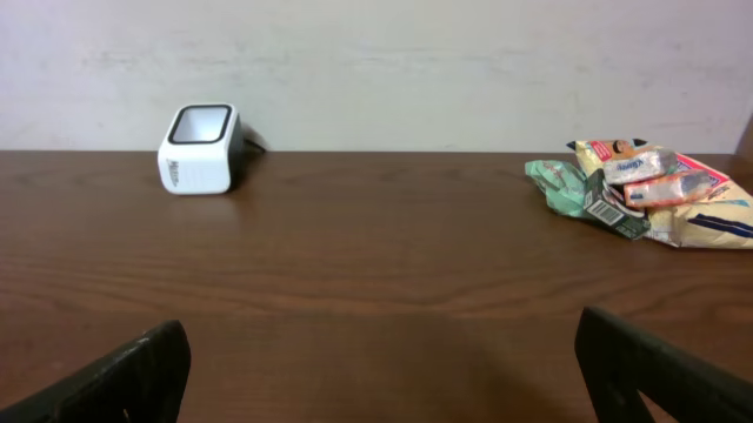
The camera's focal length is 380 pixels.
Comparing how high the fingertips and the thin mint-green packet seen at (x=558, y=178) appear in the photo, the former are lower.
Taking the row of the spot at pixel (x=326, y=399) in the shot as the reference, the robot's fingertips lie above it.
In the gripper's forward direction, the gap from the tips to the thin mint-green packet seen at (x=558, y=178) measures 0.370 metres.
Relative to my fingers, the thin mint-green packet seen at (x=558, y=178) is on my right.
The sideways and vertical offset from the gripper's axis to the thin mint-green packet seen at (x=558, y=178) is 0.224 metres right and 0.087 metres down.
